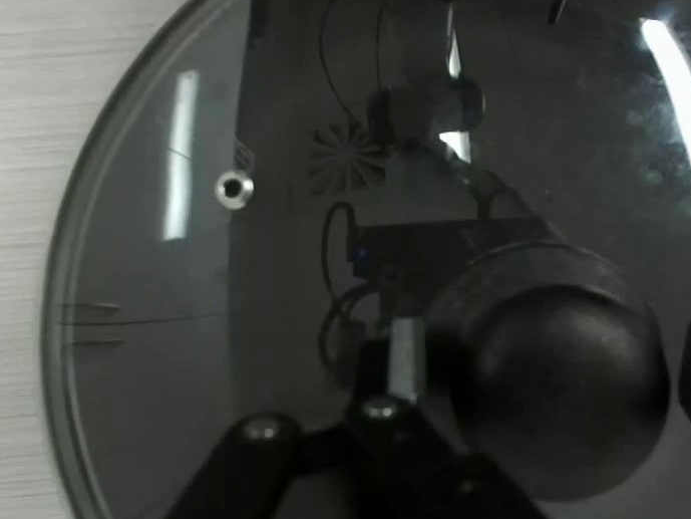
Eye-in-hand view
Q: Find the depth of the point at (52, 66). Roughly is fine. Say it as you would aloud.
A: three hundred twenty-three millimetres
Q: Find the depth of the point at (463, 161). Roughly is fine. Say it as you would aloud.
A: one hundred ninety-six millimetres
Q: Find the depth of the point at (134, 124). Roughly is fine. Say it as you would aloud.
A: two hundred three millimetres
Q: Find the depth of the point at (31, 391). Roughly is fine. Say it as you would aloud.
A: three hundred thirty-five millimetres
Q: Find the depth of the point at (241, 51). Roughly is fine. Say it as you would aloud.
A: one hundred ninety-eight millimetres
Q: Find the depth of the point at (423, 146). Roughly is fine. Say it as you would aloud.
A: one hundred ninety-six millimetres
